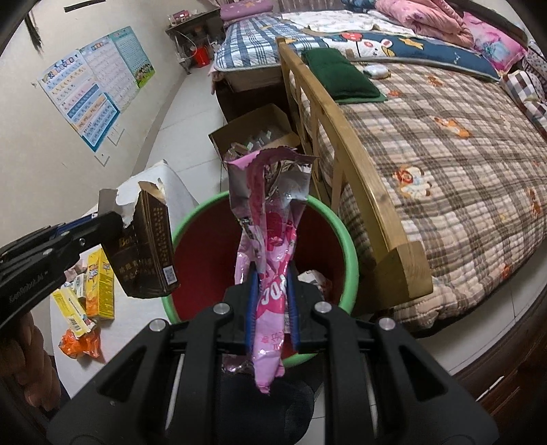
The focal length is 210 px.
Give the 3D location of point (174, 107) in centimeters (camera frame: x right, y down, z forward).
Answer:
(-88.9, -97.4, 157.8)

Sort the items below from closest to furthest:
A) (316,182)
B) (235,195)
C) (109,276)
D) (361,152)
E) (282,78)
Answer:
(235,195)
(361,152)
(109,276)
(316,182)
(282,78)

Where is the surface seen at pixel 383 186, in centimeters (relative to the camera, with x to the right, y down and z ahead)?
(11.4, -2.9, 19.4)

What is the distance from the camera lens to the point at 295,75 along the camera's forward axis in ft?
1.407

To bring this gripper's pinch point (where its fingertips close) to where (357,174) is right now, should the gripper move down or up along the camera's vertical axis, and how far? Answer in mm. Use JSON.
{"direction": "up", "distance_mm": 81}

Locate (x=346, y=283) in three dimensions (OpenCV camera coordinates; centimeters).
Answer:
(7.5, 6.8, 19.5)

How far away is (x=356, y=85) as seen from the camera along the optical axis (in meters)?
0.453

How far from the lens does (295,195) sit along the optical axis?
0.423 ft

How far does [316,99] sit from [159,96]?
181.9 centimetres

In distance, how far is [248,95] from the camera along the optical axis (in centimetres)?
75.4

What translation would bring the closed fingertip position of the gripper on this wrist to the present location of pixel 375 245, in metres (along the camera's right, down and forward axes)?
(0.104, -0.006, 0.067)

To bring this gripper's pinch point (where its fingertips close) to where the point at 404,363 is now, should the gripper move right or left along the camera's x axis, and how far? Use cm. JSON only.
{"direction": "right", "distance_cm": 4.5}

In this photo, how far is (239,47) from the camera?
0.653 meters

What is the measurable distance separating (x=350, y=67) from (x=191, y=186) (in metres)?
0.884

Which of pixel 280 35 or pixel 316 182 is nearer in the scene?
pixel 316 182

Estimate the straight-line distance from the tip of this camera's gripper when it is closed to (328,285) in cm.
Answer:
20.2

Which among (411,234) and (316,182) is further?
(316,182)

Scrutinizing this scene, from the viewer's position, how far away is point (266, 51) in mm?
604

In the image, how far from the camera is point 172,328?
2.71 inches

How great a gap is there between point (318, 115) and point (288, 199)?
26.5cm

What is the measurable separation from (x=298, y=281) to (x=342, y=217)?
269 mm

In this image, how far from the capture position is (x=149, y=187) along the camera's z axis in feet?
0.454

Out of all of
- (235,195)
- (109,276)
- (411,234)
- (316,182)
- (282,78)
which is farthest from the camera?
(282,78)

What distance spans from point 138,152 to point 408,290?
1.520 metres

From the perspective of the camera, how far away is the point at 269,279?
0.110 m

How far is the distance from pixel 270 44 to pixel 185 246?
0.788 meters

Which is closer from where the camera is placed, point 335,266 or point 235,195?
point 235,195
